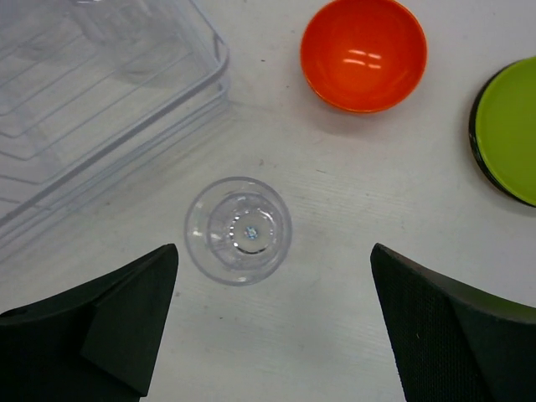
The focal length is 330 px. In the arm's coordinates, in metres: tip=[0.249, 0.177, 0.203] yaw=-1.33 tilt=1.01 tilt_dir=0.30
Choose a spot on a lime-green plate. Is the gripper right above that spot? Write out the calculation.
Lime-green plate: at (507, 106)
Where the gripper would land: (290, 248)
Error right in the picture ≈ 0.215 m
Error up in the picture ≈ 0.139 m
Picture right, in the arm's axes = (cos(yaw), sin(yaw)) = (cos(-1.33), sin(-1.33)) = (0.238, -0.971)
Picture up, in the arm's axes = (-sin(yaw), cos(yaw)) = (0.971, 0.238)
Move = error right × picture right + error up × picture up = 0.215 × (0.238, -0.971) + 0.139 × (0.971, 0.238) = (0.186, -0.176) m
Goal = tip + move = (0.249, 0.177) + (0.186, -0.176) = (0.435, 0.001) m
Length of the move = √(0.186² + (-0.176)²) = 0.256 m
Lined up (within 0.02 m)? 0.256 ≥ 0.02, so no
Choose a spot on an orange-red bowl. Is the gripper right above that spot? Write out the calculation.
Orange-red bowl: at (363, 46)
Where the gripper would land: (290, 248)
Error right in the picture ≈ 0.075 m
Error up in the picture ≈ 0.195 m
Picture right, in the arm's axes = (cos(yaw), sin(yaw)) = (cos(-1.33), sin(-1.33)) = (0.238, -0.971)
Picture up, in the arm's axes = (-sin(yaw), cos(yaw)) = (0.971, 0.238)
Move = error right × picture right + error up × picture up = 0.075 × (0.238, -0.971) + 0.195 × (0.971, 0.238) = (0.207, -0.026) m
Goal = tip + move = (0.249, 0.177) + (0.207, -0.026) = (0.456, 0.151) m
Length of the move = √(0.207² + (-0.026)²) = 0.209 m
Lined up (within 0.02 m)? 0.209 ≥ 0.02, so no
